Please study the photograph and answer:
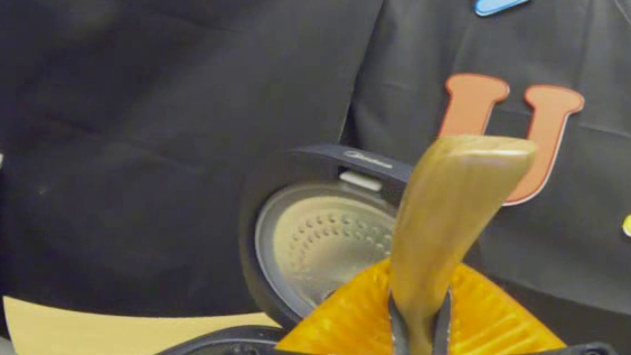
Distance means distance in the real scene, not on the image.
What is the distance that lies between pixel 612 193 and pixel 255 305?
0.933 m

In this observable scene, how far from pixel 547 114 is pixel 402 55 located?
40.9cm

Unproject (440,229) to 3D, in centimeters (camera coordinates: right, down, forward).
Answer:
(3.3, 1.7, 9.5)

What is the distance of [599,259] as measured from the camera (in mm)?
493

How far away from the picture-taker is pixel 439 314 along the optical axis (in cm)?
10.2

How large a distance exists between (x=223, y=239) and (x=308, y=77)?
51.1cm

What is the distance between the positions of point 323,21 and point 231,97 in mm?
323

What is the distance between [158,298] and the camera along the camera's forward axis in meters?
0.873

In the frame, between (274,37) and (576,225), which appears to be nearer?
(576,225)

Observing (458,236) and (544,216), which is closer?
(458,236)

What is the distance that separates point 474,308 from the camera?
100mm

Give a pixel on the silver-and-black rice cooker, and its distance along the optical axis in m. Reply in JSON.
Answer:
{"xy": [312, 234], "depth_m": 0.294}

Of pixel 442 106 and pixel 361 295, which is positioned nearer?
pixel 361 295

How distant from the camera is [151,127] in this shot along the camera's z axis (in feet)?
2.561

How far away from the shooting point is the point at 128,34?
0.701 m

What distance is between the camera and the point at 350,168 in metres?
0.241

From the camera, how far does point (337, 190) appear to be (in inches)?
10.10

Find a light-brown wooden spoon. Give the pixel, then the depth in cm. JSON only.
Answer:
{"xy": [445, 223], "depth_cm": 9.4}

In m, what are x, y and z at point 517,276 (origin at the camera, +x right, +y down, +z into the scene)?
(0.371, 0.235, 0.599)
